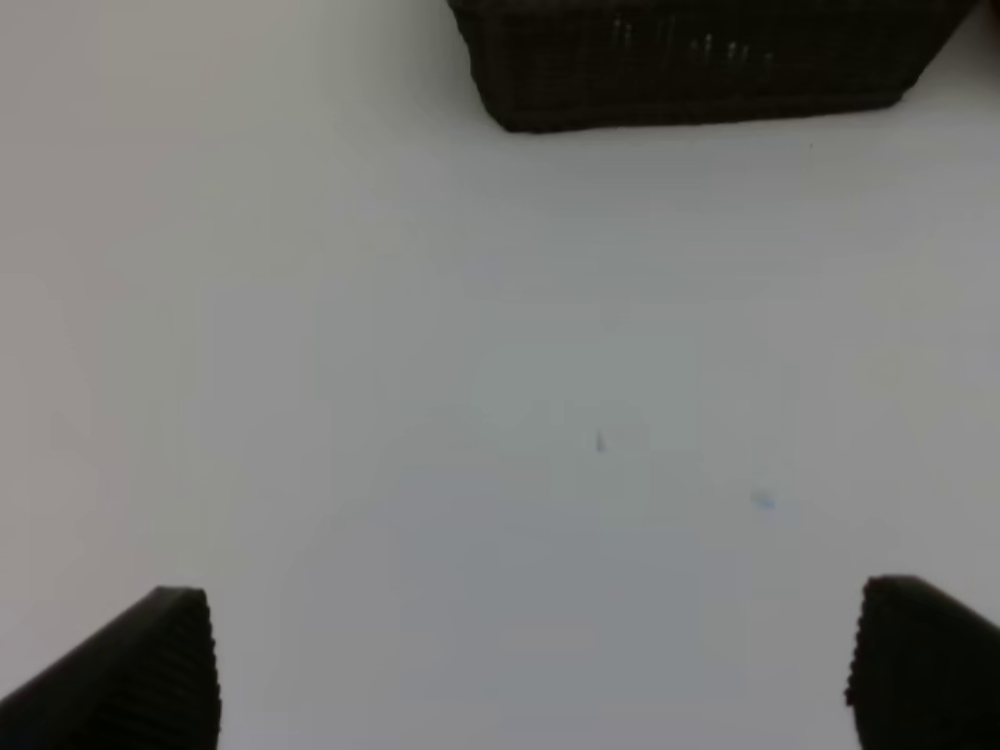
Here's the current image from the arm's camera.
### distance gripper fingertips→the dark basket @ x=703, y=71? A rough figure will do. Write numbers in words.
four hundred twenty millimetres

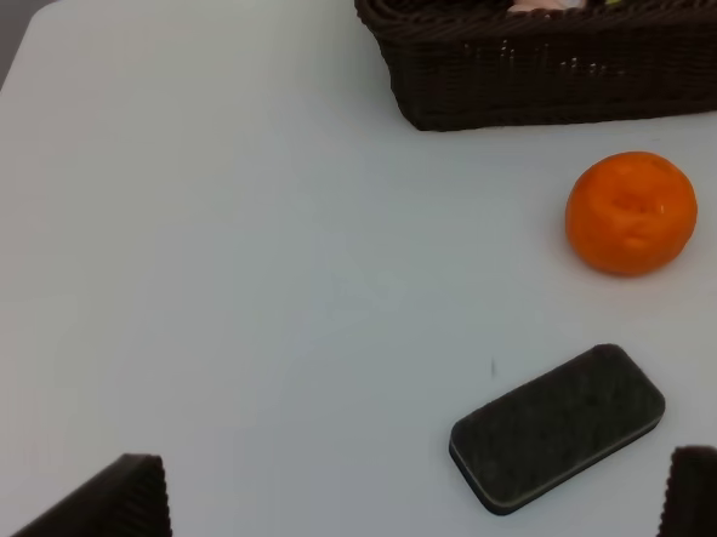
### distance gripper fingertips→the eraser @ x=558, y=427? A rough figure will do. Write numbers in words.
two hundred seventy-one millimetres

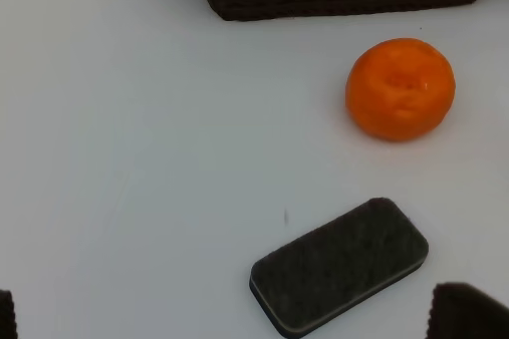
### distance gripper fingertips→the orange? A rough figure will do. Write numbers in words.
three hundred thirty-three millimetres

